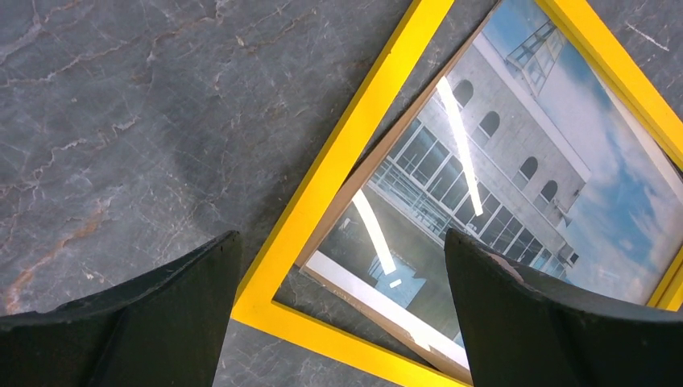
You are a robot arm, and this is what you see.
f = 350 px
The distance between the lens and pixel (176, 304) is 90 mm.
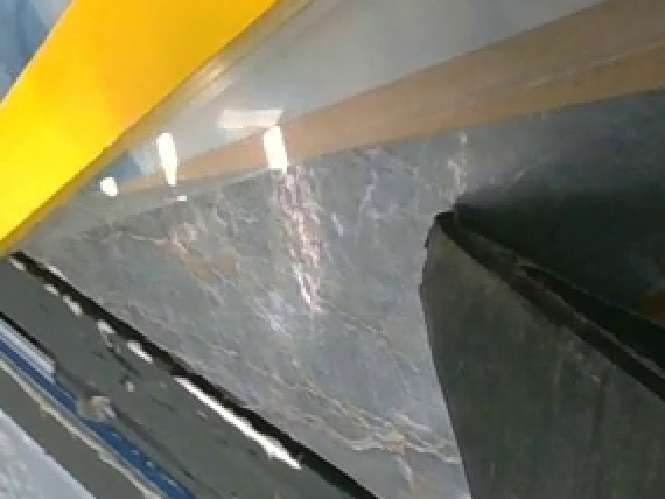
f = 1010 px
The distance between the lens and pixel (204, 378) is 255 mm.
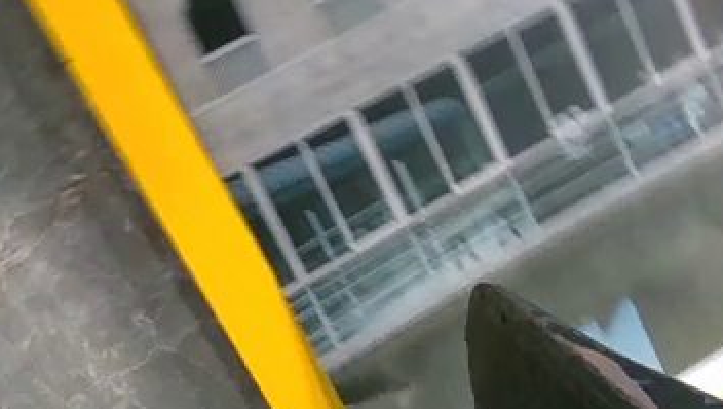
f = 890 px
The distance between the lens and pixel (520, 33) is 278 mm.
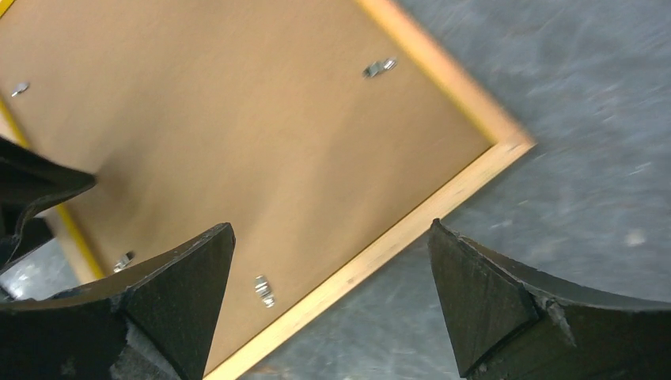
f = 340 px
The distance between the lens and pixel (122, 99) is 308 mm.
